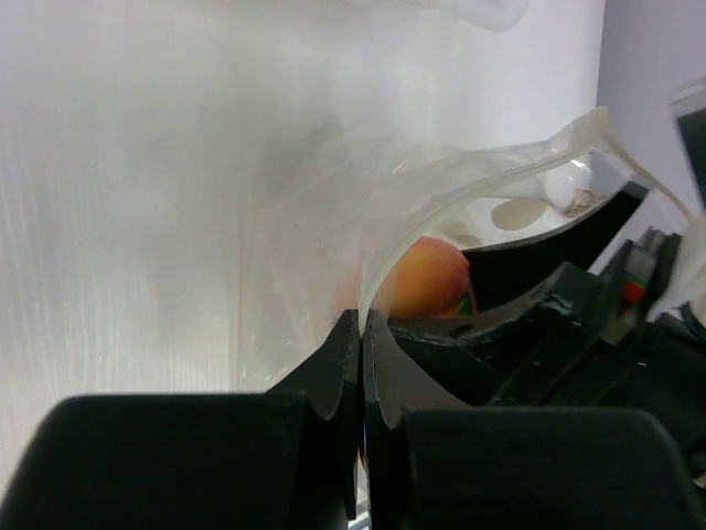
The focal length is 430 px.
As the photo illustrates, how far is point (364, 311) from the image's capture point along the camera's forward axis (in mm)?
136

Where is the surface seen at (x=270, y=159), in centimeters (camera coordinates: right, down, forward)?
(-5.4, -6.5, 26.6)

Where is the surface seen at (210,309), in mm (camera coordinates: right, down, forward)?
(-87, 26, 252)

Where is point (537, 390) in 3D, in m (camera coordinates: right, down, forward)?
(0.054, 0.037, 0.129)

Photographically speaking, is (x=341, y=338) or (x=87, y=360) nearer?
(x=341, y=338)

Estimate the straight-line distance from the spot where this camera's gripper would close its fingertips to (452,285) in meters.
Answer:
0.072

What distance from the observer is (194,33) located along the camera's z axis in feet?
0.742

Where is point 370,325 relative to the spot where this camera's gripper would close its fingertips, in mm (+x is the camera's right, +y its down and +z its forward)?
(2, -2, -22)

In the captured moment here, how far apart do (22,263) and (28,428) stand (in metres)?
0.079

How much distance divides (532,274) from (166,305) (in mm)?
195

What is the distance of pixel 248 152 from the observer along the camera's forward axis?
0.837 ft

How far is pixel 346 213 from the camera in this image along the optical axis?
0.310 m

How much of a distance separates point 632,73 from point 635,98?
0.033 meters

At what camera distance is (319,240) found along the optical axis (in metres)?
0.298

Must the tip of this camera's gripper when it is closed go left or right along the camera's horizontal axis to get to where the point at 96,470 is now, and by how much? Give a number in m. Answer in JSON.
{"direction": "left", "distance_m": 0.020}

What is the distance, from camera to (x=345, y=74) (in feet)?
0.965

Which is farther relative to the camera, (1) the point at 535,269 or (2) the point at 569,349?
(1) the point at 535,269

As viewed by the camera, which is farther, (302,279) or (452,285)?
(302,279)

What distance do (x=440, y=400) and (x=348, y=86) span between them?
295 millimetres

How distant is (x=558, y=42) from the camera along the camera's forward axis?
1.565ft

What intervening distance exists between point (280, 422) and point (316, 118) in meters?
0.272

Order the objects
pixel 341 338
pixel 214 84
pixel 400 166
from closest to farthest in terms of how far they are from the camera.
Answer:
pixel 341 338
pixel 214 84
pixel 400 166

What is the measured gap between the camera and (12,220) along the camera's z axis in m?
0.187

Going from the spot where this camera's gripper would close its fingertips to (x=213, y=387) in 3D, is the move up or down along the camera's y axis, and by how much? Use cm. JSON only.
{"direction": "down", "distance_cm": 5.4}

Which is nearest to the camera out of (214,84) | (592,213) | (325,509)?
(325,509)

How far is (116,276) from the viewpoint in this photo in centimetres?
21.7

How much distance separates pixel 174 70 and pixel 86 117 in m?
0.051
